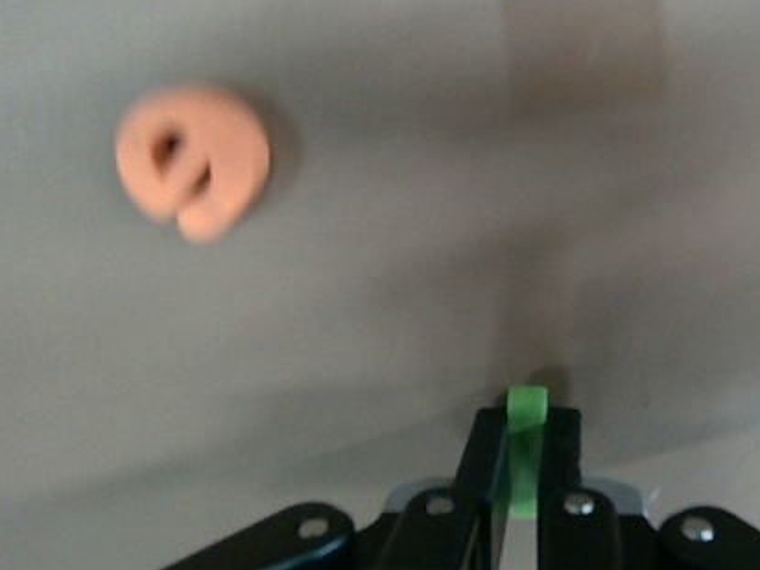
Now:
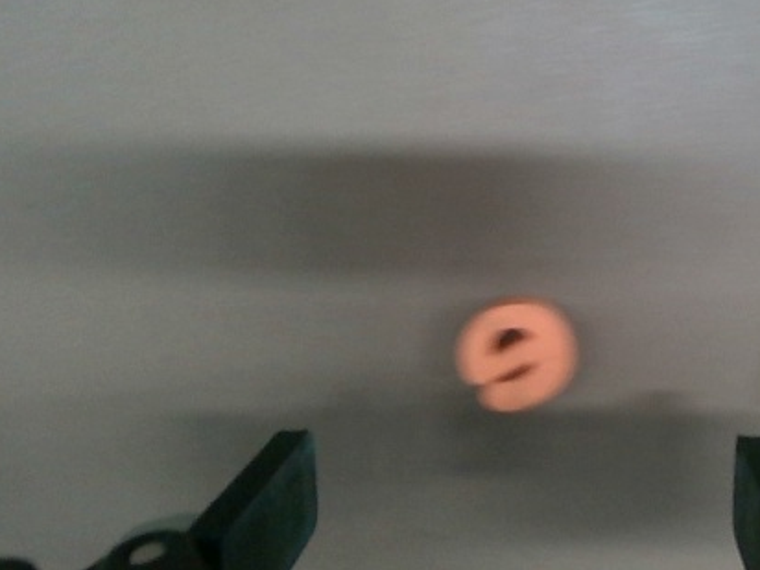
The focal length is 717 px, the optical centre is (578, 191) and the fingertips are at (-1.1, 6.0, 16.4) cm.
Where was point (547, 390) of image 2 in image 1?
[242, 191]
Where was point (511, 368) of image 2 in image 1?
[190, 175]
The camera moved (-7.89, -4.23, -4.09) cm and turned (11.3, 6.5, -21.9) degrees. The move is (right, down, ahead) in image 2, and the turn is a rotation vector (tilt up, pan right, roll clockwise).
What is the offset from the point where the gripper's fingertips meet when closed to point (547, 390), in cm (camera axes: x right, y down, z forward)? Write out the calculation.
Same point in image 1: (242, 191)
Lens distortion: small
Corrected for the turn = (242, 191) rotated by (-11.3, -6.5, 21.9) degrees = (137, 184)
Shift in x = 137 - 547 = -410 px
Pixels from centre = 137 - 578 = -441 px
Depth = (focal length · move right - pixels from centre · move ahead) / shift = (717 · (-7.89) - (-441) · (-4.09)) / (-410) = (-5657.13 - 1803.69) / (-410) = -7460.82 / (-410) = 18.2 cm
Right of the camera = (x - centre x) · depth / focal length = (547 - 578) · 18.2 / 717 = -0.8 cm
Down from the camera = (y - centre y) · depth / focal length = (390 - 191) · 18.2 / 717 = 5.1 cm
From the fingertips = (right, down, depth) - fingertips = (-0.8, 5.1, 18.2) - (-1.1, 6.0, 16.4) = (0.3, -0.9, 1.8) cm
Between the fingers? no
